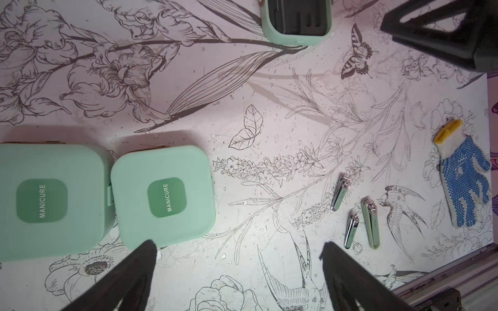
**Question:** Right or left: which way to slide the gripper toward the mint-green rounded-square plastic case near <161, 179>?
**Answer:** Left.

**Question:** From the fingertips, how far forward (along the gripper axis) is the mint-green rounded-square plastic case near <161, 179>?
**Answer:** Roughly 10.2 centimeters.

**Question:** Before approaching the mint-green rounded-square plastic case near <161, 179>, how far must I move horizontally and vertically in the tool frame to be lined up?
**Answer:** Left: 9.0 centimeters; down: 2.7 centimeters.

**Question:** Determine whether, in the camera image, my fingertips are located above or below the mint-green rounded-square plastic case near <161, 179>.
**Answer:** Below.

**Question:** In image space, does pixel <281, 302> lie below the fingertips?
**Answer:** Yes.

